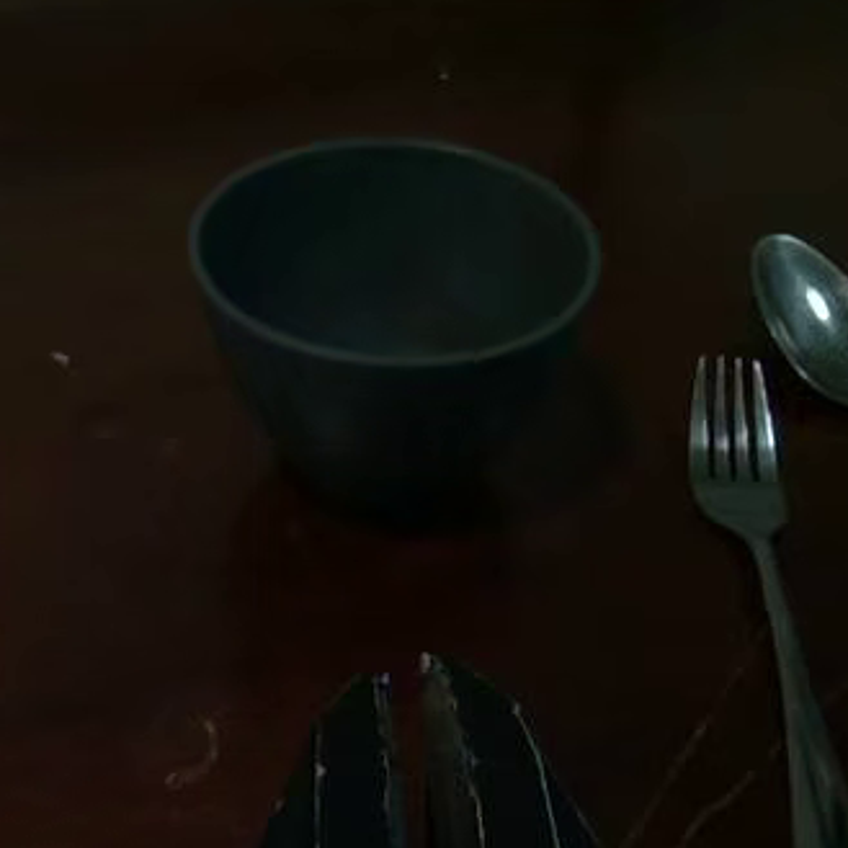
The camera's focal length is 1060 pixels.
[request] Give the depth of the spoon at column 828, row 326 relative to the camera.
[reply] Depth: 33.9 cm.
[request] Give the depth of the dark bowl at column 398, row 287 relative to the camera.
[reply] Depth: 30.8 cm.
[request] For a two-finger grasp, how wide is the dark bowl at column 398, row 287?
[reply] Around 10.0 cm across.
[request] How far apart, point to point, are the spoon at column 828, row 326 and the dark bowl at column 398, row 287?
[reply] roughly 14.4 cm
